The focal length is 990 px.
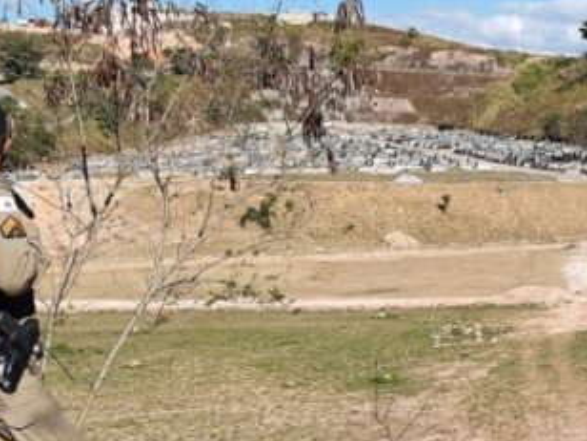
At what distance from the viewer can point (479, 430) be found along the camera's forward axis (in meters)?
16.4

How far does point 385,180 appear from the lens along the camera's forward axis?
144ft

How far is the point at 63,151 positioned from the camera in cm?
816

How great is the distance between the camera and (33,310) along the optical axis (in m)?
4.38

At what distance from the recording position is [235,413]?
18695 mm

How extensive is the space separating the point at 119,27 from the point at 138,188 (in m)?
31.3

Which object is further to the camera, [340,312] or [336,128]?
[336,128]

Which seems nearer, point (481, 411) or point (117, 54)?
point (117, 54)

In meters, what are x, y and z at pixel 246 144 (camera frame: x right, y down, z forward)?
(-0.37, -0.62, 8.19)

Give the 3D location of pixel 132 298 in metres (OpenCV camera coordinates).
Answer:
(-4.87, 2.41, 30.95)

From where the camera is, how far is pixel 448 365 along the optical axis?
21295 millimetres

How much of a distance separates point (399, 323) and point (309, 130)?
19948 millimetres

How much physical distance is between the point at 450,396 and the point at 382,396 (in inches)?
53.5

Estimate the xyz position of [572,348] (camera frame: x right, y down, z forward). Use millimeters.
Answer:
(6436, 2945, 22199)

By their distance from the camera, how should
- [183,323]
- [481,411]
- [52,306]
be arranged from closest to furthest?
1. [52,306]
2. [481,411]
3. [183,323]

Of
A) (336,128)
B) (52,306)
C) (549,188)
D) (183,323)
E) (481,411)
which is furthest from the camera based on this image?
(336,128)

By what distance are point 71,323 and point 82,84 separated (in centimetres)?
2085

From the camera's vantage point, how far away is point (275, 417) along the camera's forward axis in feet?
59.9

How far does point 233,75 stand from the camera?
25.9ft

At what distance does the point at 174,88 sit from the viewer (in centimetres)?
813

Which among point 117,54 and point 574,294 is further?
point 574,294

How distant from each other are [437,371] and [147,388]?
6.08 meters

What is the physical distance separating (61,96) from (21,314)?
3833 millimetres
